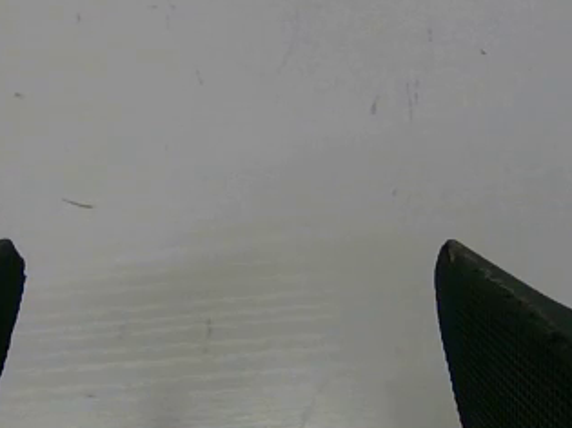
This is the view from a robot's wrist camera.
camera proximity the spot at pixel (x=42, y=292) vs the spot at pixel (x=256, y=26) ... The spot at pixel (x=42, y=292).
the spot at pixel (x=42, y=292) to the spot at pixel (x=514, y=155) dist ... 168 millimetres.
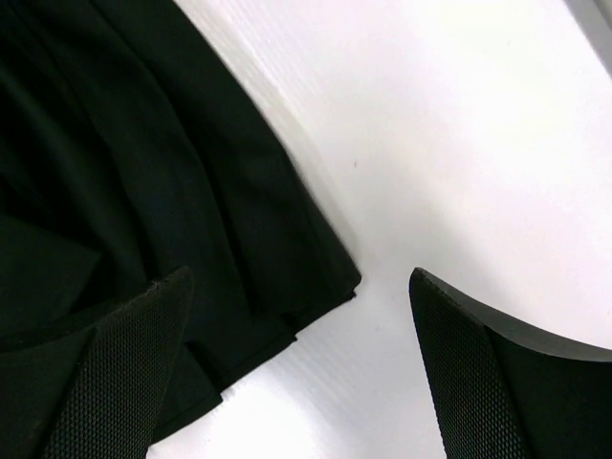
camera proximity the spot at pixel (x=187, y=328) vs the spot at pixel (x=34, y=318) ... The spot at pixel (x=34, y=318).
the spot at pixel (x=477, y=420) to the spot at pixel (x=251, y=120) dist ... 167 millimetres.
